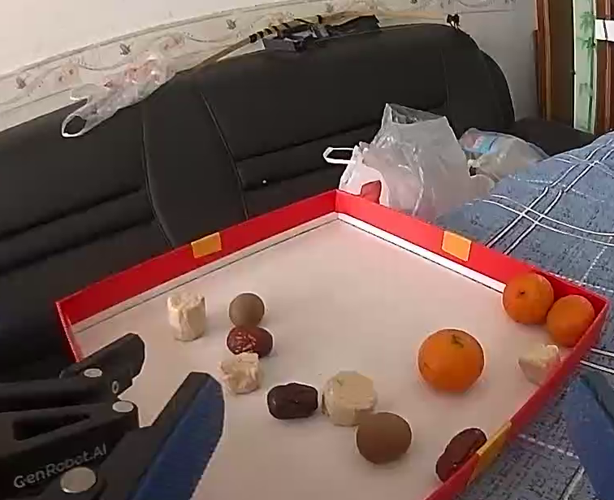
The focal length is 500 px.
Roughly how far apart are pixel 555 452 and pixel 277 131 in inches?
40.57

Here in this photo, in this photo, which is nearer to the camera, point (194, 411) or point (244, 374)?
point (194, 411)

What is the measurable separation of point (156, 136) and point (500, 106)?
3.230 ft

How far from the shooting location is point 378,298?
0.340m

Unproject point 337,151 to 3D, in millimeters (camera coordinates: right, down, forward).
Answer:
(69, -230, 1160)

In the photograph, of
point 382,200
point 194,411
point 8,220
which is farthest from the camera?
point 8,220

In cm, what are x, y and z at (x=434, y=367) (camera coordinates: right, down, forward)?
(6.5, 6.1, 24.8)

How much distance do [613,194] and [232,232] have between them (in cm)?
38.1

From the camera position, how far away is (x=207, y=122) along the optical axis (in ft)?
3.599

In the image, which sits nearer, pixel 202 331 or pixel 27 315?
pixel 202 331

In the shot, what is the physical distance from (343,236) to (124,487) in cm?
35.7

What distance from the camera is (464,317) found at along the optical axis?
0.312 meters

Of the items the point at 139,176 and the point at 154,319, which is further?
the point at 139,176

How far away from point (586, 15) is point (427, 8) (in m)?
0.530

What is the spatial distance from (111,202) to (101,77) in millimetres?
382

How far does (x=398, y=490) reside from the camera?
0.676 ft

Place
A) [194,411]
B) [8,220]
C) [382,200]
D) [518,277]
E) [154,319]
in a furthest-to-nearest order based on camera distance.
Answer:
[8,220]
[382,200]
[154,319]
[518,277]
[194,411]

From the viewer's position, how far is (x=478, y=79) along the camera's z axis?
133.6 cm

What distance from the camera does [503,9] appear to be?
1.552m

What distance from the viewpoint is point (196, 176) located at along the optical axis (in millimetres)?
1085

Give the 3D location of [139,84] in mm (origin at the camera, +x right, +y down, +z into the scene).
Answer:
(-392, -370, 1054)

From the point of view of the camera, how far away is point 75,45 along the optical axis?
1133 mm

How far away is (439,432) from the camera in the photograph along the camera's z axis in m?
0.232
